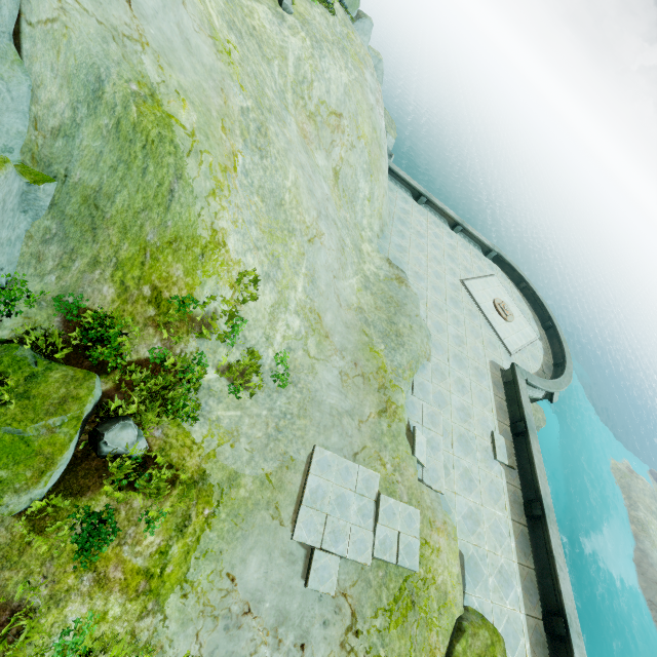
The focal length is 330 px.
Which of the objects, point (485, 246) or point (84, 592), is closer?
point (84, 592)

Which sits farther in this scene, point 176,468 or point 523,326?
point 523,326

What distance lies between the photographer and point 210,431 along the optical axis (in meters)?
8.06

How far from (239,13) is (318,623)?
56.0 ft

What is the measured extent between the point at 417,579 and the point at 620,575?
41.8 meters

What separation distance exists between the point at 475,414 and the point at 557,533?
527cm

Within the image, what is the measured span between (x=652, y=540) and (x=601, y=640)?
14173 millimetres

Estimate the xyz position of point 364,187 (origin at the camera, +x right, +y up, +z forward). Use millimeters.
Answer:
(1914, 7412, 17250)

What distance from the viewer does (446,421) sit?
14195mm

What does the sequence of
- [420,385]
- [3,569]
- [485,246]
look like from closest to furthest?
[3,569] < [420,385] < [485,246]

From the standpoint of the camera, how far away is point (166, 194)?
6898 mm

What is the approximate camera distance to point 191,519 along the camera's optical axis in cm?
688

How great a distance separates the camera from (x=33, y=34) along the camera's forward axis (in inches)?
200

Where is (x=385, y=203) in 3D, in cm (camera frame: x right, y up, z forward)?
(337, 738, 1944)

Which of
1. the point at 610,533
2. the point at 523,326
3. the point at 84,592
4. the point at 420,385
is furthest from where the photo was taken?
the point at 610,533

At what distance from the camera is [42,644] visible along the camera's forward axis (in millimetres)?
4727

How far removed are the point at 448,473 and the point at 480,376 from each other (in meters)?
6.59

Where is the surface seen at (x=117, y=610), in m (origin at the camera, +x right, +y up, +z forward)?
(-3.59, -4.79, 5.59)

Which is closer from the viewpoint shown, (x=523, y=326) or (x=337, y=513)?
(x=337, y=513)

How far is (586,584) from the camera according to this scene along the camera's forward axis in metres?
33.6

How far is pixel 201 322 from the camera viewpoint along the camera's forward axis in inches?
323

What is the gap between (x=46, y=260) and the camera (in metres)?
6.79

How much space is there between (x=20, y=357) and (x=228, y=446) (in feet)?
14.9
